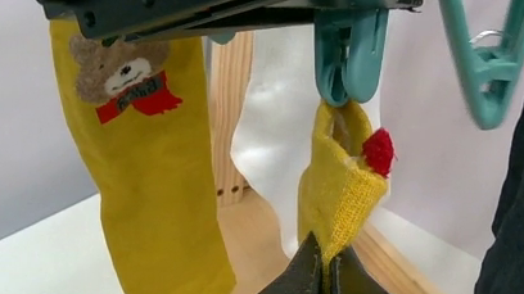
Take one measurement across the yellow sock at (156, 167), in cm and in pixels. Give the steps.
True size ~ 7.2 cm
Edges: (92, 177), (211, 160)
Apparent size = sqrt((211 - 92)**2 + (177 - 160)**2) = 120 px
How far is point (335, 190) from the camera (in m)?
0.144
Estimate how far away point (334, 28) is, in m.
0.153
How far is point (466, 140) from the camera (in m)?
0.630
